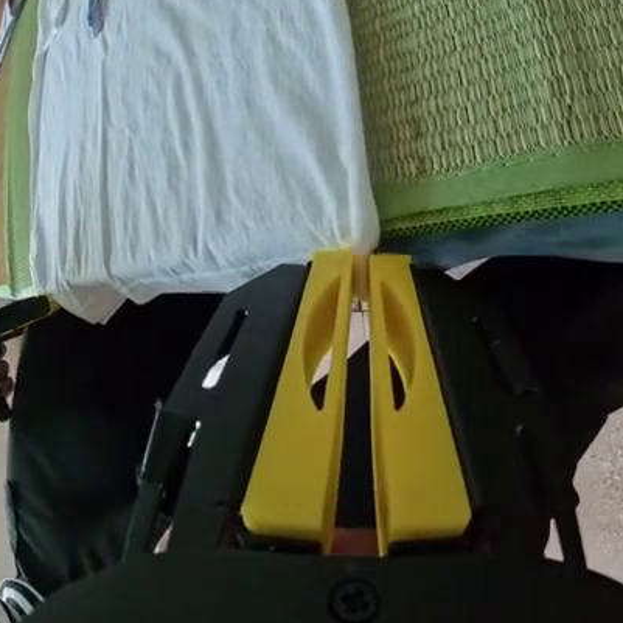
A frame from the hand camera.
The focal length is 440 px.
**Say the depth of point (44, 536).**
~380 mm

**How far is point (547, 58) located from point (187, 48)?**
~230 mm

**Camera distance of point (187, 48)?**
~250 mm

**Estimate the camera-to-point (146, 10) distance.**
~284 mm

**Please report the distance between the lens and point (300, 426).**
~75 mm

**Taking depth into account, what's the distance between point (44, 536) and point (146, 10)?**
~503 mm

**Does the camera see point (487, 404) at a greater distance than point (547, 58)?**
nope

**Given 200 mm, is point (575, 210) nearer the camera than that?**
yep

